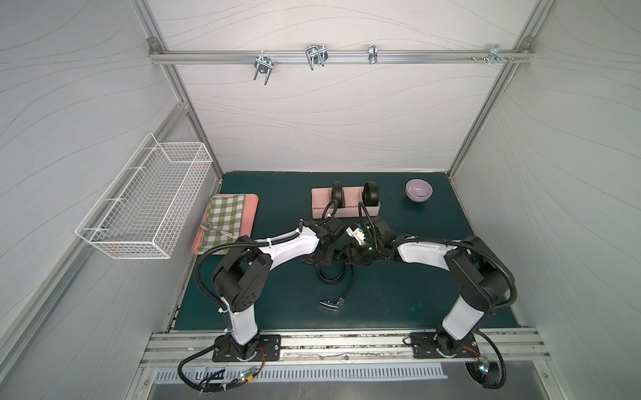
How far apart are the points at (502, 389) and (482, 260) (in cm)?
46.8
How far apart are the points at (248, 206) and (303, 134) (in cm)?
40.7
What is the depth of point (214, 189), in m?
1.218
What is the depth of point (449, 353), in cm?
67.6
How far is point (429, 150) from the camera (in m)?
1.177
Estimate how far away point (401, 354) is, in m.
0.745
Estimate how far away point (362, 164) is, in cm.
124.0
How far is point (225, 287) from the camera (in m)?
0.482
